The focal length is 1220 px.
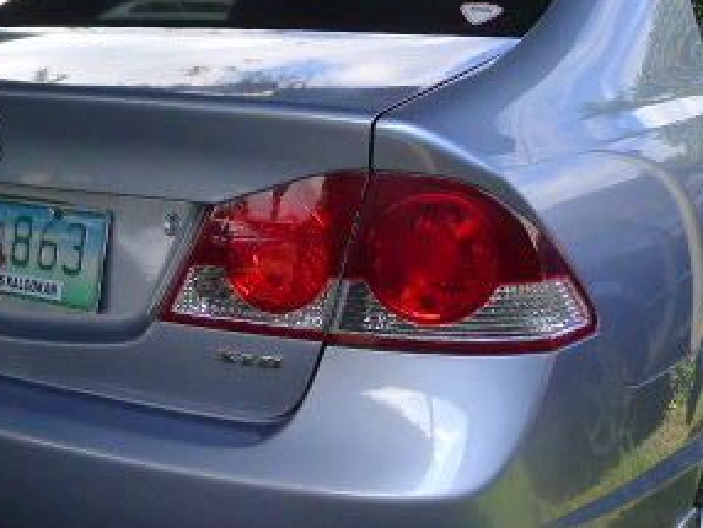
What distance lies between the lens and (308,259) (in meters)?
1.62

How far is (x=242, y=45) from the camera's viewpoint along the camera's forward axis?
1986 mm

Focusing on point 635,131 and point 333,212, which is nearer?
point 333,212

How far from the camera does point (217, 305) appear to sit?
1.66m

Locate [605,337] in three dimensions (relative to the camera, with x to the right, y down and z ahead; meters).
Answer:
(0.35, 0.10, 1.66)

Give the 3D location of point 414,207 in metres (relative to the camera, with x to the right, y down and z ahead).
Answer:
(0.08, -0.07, 1.58)

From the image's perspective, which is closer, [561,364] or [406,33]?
[561,364]

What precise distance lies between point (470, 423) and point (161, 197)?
20.7 inches

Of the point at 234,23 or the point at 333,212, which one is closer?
the point at 333,212

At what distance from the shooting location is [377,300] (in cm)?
160

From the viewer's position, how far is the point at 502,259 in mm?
1587

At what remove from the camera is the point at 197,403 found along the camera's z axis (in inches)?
66.7

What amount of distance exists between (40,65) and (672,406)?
3.75 feet

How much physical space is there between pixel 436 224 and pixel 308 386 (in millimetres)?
273

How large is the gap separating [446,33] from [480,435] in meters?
0.72

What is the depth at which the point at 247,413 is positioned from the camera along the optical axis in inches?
65.1

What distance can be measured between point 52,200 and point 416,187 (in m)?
0.56

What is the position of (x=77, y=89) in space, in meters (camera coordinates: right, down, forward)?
(-0.40, -0.25, 1.78)

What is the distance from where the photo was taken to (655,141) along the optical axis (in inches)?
75.8

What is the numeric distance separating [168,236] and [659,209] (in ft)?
2.44

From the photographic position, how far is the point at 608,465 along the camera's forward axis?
171 cm
